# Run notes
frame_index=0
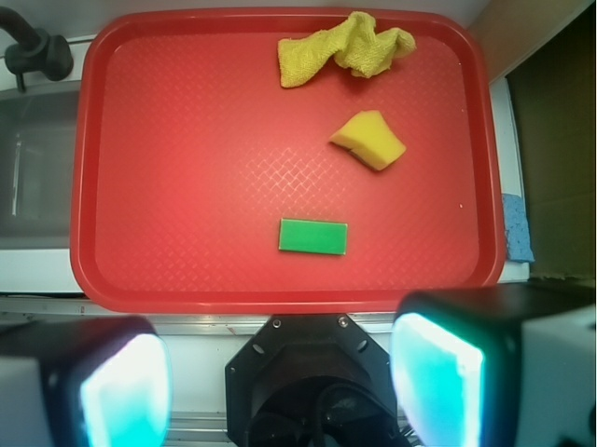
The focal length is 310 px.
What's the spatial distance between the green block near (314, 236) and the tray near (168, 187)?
149 millimetres.
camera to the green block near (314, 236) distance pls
283 millimetres.
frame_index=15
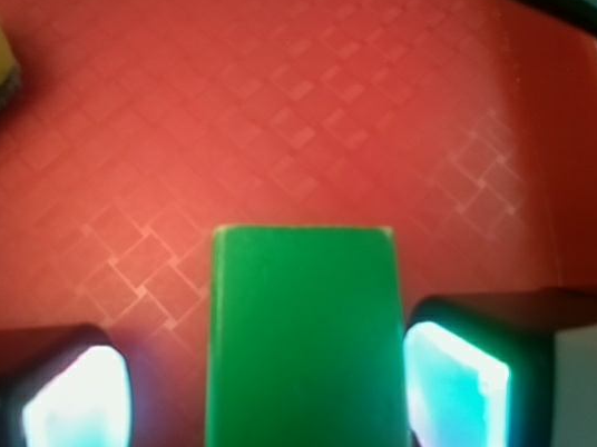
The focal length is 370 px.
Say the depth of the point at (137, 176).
69 millimetres.
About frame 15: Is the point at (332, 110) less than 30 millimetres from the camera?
No.
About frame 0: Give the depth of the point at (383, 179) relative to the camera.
302 millimetres.
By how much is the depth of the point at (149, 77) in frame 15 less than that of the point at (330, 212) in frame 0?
225 millimetres.
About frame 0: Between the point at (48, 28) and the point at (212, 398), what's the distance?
428 millimetres.
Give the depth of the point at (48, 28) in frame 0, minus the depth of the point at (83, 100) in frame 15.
234 millimetres.
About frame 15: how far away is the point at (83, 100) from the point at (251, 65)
36 millimetres.
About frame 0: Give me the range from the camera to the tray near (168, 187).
298 millimetres.
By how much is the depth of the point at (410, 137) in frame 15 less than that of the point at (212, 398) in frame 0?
204 millimetres.
